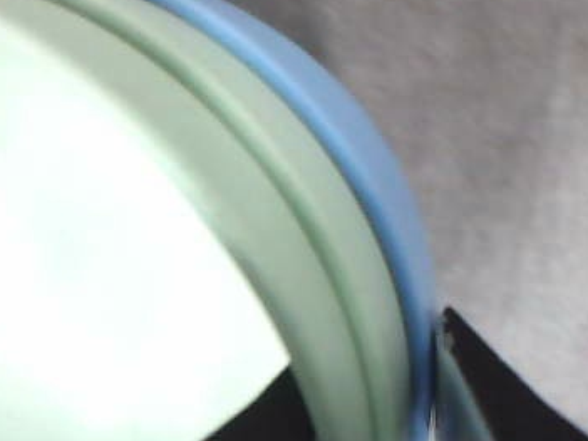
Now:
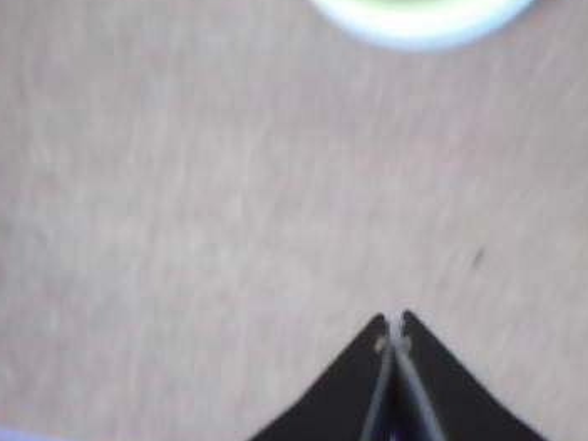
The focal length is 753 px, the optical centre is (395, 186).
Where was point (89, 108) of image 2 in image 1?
out of view
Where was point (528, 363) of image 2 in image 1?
out of view
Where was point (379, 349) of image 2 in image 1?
on the gripper
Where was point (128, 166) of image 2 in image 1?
out of view
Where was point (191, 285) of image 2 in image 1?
out of view
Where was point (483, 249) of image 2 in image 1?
out of view
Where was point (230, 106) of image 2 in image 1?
out of view
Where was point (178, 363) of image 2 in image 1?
out of view
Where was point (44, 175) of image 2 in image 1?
out of view
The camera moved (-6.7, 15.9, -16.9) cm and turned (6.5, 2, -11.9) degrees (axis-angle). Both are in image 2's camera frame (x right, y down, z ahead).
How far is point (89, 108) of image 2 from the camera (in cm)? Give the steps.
Match in image 1: out of view, so can't triangulate
Estimated depth ≈ 40.9 cm
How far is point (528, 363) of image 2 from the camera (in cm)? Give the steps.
Match in image 1: out of view, so can't triangulate
Estimated depth ≈ 35.6 cm
